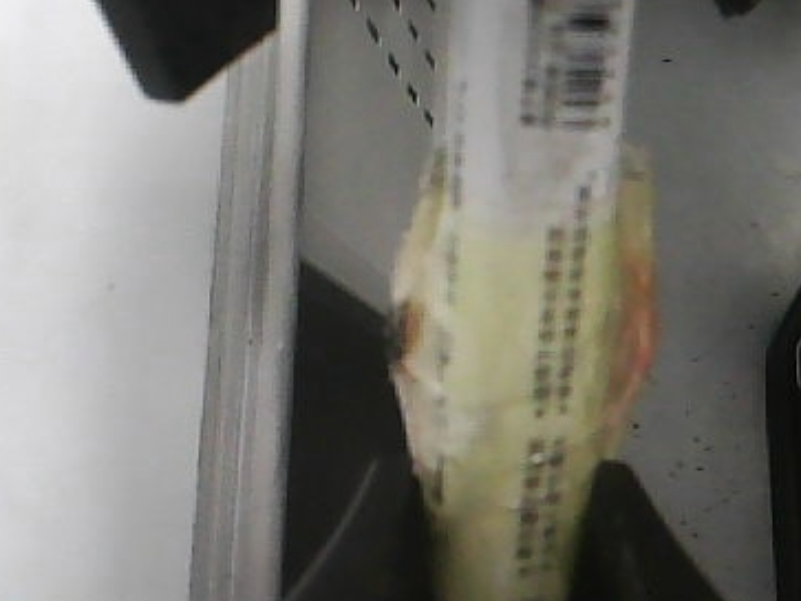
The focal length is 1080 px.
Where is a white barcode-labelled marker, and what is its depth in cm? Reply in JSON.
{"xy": [539, 191], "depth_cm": 9.1}
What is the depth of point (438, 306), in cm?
9.9
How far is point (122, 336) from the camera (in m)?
0.23
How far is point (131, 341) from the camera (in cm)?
23.3
